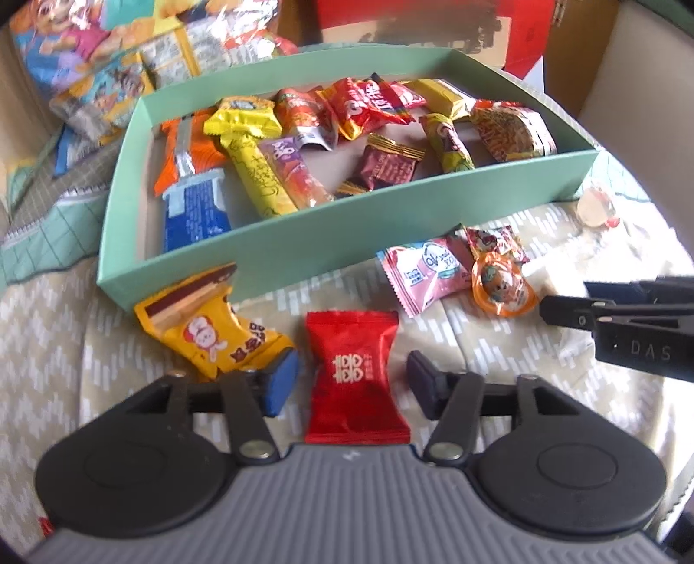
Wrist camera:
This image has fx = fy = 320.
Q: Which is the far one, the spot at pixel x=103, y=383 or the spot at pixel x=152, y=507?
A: spot at pixel x=103, y=383
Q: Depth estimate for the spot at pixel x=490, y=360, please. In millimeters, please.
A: 170
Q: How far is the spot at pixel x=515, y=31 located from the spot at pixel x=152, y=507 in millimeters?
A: 730
